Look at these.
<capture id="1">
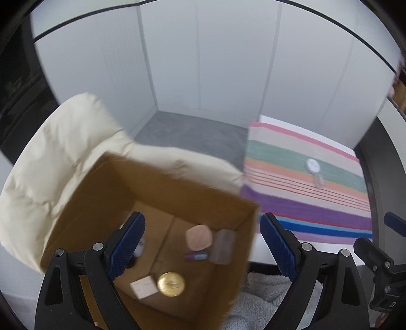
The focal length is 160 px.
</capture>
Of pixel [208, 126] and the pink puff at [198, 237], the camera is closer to the pink puff at [198, 237].
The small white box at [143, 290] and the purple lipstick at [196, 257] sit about 15.8 cm from each other.
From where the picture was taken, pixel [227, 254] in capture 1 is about 30.1 cm away.
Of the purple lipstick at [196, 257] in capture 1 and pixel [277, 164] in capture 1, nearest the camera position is the purple lipstick at [196, 257] in capture 1.
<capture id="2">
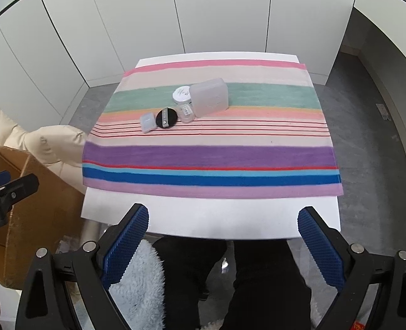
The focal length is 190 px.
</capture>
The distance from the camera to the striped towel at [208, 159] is 39.3 cm.
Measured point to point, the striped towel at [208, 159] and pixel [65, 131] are 40.1 cm apart.
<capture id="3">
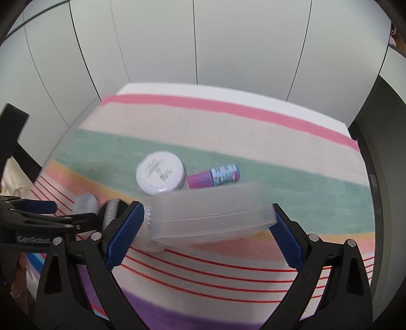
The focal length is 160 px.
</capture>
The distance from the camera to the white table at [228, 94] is 25.6 cm.
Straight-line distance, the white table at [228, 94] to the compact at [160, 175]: 19.2 cm.
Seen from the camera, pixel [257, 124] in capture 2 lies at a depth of 41.3 cm.
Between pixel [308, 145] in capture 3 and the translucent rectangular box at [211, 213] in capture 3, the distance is 18.9 cm.
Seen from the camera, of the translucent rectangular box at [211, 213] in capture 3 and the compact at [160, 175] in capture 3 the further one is the compact.
